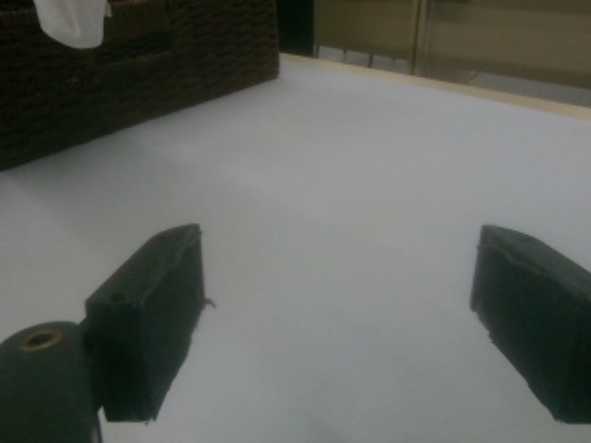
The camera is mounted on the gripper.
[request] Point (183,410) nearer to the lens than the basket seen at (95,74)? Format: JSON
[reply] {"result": true}
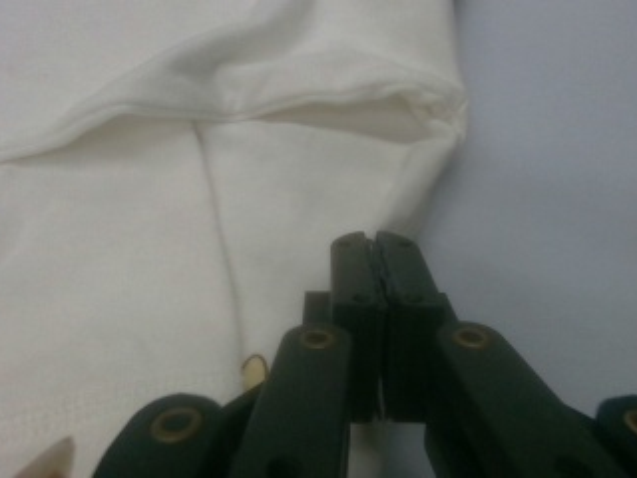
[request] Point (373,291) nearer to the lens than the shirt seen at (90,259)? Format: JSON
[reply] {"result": true}
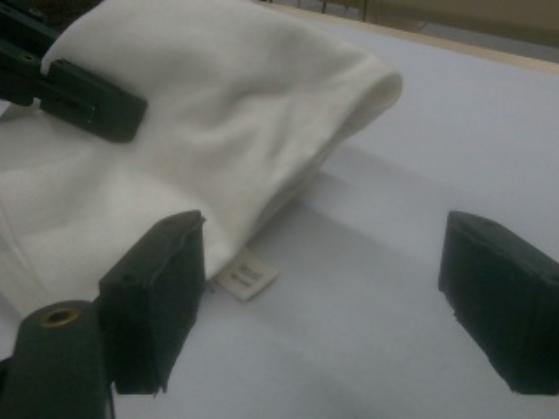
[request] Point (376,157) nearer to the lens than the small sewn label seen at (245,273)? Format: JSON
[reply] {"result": false}
